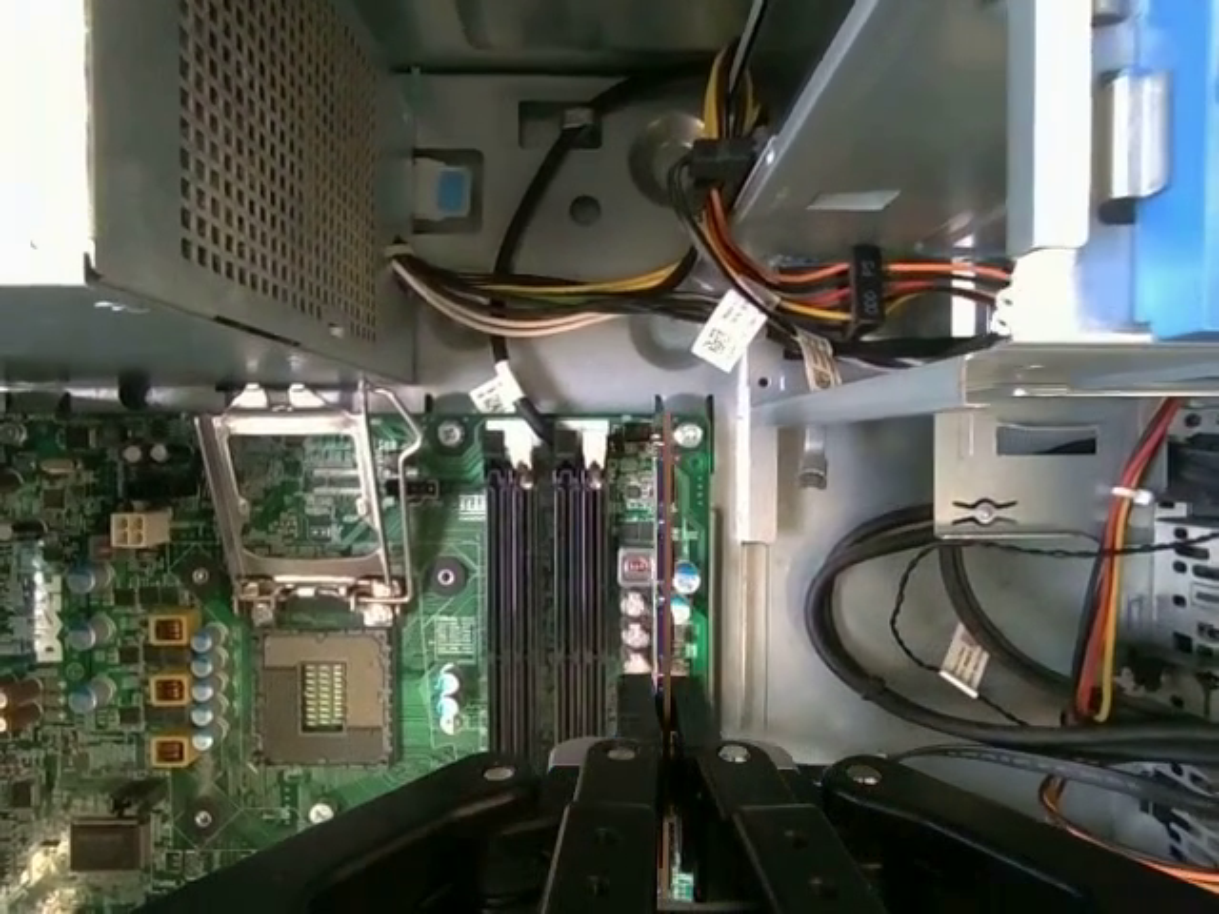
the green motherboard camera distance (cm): 22.8
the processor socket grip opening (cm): 4.0
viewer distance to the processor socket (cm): 22.8
